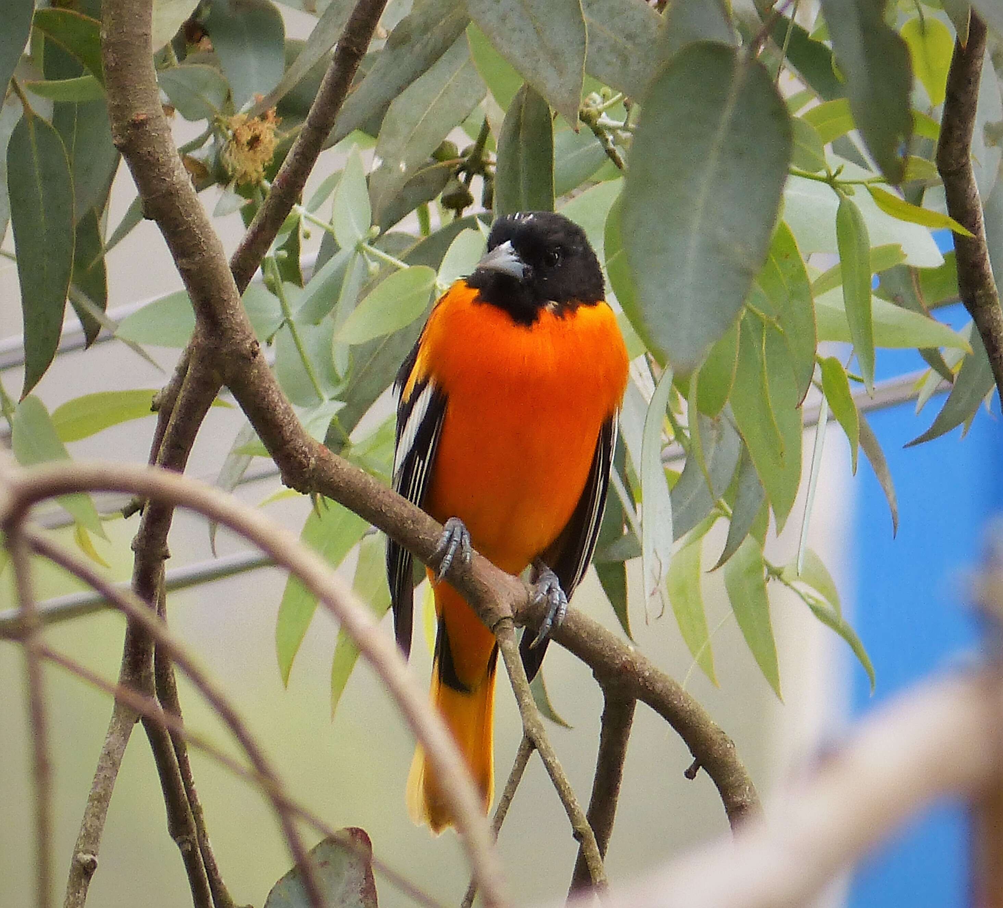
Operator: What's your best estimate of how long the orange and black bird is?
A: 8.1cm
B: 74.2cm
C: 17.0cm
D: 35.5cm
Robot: C: 17.0cm
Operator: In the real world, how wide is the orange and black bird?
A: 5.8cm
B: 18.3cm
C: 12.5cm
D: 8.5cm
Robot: A: 5.8cm
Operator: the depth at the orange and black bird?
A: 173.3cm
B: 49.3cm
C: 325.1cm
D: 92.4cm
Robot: B: 49.3cm
